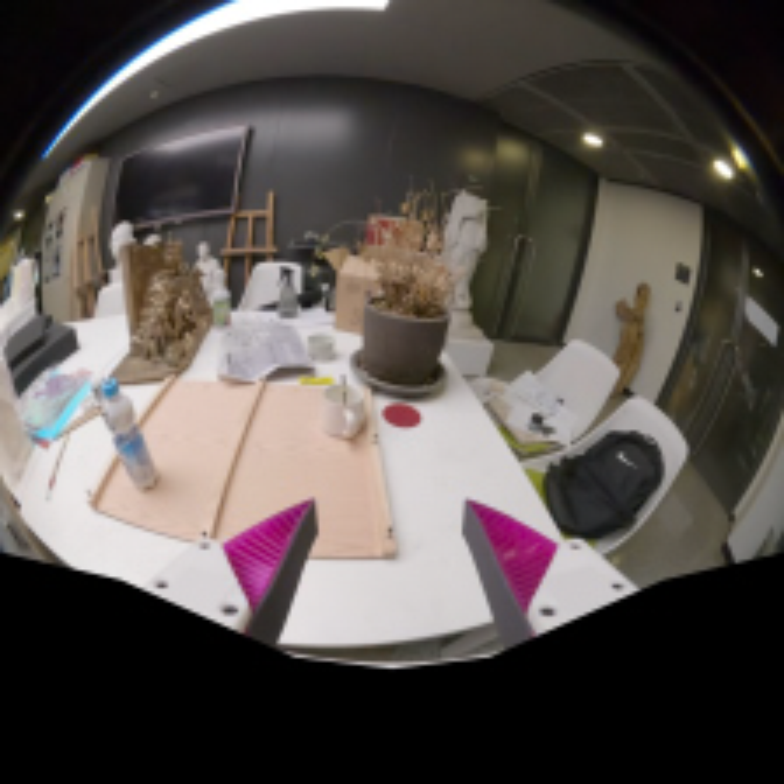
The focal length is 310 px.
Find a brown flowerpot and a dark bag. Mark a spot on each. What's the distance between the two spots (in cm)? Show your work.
Brown flowerpot: pixel (407, 344), depth ≈ 72.0 cm
Dark bag: pixel (603, 488), depth ≈ 76.6 cm
Difference across the image ≈ 76.3 cm
Depth difference = 76.6 - 72.0 = 4.6 cm
Straight-line distance = √(difference across the image² + depth difference²) = √(76.3² + 4.6²) = 76.4 cm
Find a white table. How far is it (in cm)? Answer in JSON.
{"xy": [421, 561], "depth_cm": 40.2}
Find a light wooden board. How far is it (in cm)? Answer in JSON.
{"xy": [183, 456], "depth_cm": 48.0}
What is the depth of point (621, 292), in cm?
280.9
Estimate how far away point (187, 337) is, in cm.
80.3
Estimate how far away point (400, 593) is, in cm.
35.3
